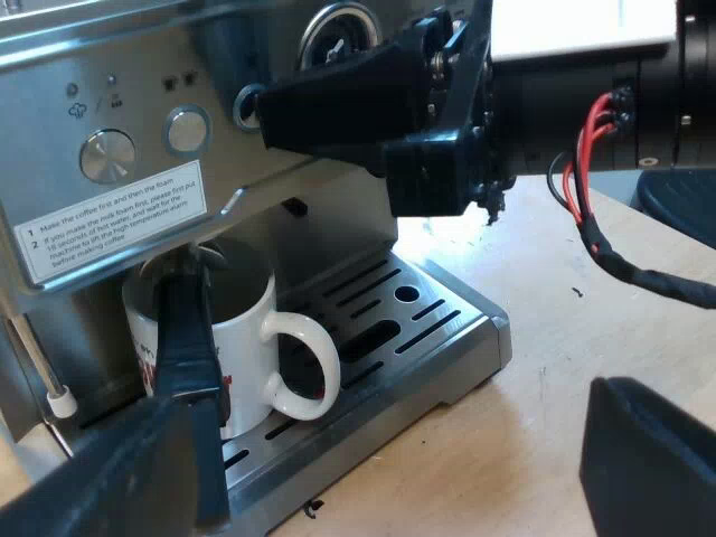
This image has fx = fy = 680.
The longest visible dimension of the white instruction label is 0.07 meters.
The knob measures 0.02 meters across.
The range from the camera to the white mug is 0.35 meters.
